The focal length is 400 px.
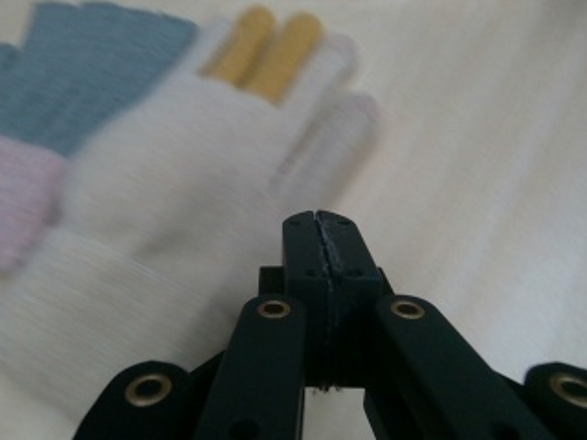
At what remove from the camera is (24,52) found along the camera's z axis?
199mm

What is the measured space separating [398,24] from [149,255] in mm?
170

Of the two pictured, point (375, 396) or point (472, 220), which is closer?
point (375, 396)

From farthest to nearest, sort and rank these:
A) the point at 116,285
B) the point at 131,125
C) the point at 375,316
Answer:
the point at 131,125 → the point at 116,285 → the point at 375,316

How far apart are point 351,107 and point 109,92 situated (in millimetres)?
112

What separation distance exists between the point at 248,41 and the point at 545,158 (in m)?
0.146

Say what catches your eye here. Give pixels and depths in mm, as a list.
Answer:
- grey-and-pink fingerless glove (10, 129): 164 mm

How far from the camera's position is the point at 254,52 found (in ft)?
0.642

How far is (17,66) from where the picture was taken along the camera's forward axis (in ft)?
0.629

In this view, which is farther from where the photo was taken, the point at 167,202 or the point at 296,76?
the point at 296,76

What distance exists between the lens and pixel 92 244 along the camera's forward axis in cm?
15.9

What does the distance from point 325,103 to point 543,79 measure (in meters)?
0.103

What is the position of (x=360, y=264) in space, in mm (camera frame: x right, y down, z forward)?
(14, 9, 82)

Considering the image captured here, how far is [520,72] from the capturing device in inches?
7.54

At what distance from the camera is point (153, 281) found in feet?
0.499

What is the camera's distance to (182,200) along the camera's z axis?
0.547ft

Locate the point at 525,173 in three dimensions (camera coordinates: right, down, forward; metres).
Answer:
(0.096, -0.019, 0.168)

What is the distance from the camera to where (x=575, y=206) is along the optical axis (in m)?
0.161
